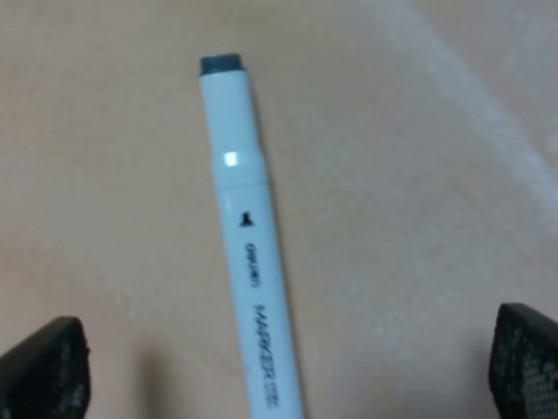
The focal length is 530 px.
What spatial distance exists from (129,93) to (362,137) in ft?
0.22

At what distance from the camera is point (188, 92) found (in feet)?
0.50

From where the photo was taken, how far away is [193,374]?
159 millimetres

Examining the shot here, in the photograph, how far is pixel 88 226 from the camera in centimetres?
15.3

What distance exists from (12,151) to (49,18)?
1.49 inches

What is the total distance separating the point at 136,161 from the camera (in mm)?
152

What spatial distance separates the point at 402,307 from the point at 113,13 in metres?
0.12

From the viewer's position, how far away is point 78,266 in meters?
0.15

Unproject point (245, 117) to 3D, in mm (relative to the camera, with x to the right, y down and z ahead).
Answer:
(-10, -25, 145)

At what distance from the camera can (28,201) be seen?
151 mm

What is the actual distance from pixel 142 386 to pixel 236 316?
0.04 m

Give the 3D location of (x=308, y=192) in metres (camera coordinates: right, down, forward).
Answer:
(0.008, -0.005, 0.157)

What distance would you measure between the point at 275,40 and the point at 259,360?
9.0cm

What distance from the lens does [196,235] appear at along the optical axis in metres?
0.16

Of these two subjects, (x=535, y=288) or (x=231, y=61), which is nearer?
(x=231, y=61)

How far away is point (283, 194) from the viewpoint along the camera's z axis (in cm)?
15.7

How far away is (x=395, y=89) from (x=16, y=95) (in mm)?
107

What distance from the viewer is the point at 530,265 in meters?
0.17

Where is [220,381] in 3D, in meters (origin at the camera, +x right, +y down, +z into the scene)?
(-0.018, 0.051, 0.160)
